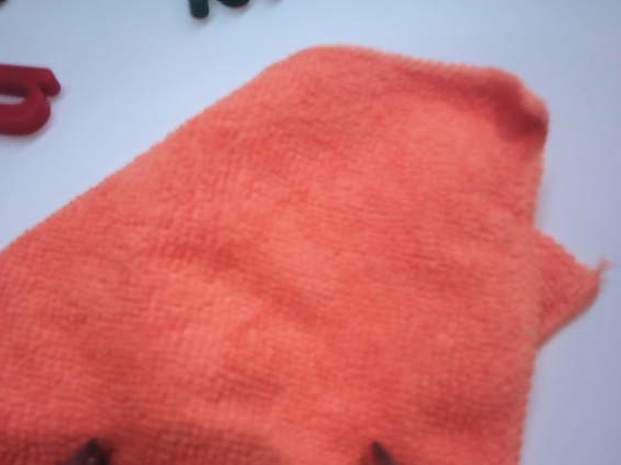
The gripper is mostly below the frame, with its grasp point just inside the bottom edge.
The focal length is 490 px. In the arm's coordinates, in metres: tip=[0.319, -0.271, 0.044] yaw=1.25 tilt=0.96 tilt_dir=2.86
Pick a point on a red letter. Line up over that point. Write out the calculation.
Red letter: at (10, 118)
Where the gripper would land: (232, 461)
Error right in the image ≈ -0.069 m
Error up in the image ≈ 0.089 m
Image right, in the arm's axes = (cos(yaw), sin(yaw)) = (cos(1.25), sin(1.25)) = (0.315, 0.949)
Image up, in the arm's axes = (-sin(yaw), cos(yaw)) = (-0.949, 0.315)
Move = error right × image right + error up × image up = -0.069 × (0.315, 0.949) + 0.089 × (-0.949, 0.315) = (-0.106, -0.037) m
Target = tip + move = (0.319, -0.271) + (-0.106, -0.037) = (0.213, -0.308) m
Distance to move = √((-0.106)² + (-0.037)²) = 0.112 m
Lined up before the move (within 0.02 m)? 0.112 ≥ 0.02, so no
